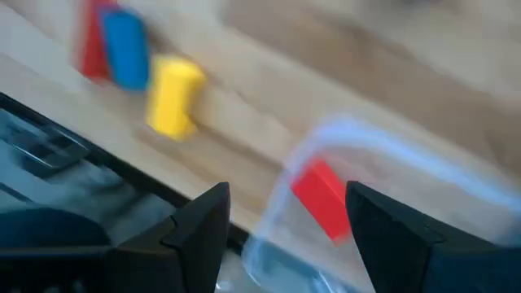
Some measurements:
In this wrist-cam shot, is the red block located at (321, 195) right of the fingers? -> Yes
